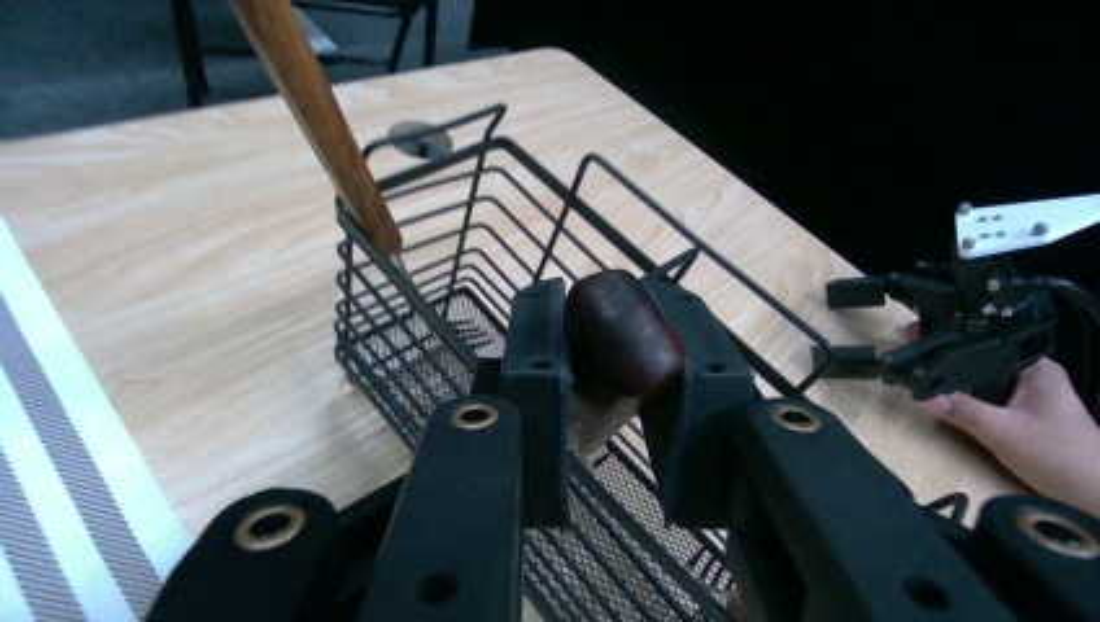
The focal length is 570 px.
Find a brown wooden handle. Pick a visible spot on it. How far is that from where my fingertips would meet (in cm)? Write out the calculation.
Where the fingertips would meet: at (598, 348), depth ≈ 11.4 cm
Brown wooden handle: at (322, 125), depth ≈ 14.6 cm
Ahead = object depth − fingertip depth = 14.6 − 11.4 = 3.2 cm
Right of the fingertips ≈ -6.9 cm
Down from the fingertips ≈ -5.6 cm
Straight-line distance = √(ahead² + right² + down²) = √(3.2² + (-6.9)² + (-5.6)²) = 9.4 cm
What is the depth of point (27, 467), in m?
0.222
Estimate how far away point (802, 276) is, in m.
0.473
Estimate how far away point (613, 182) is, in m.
0.466
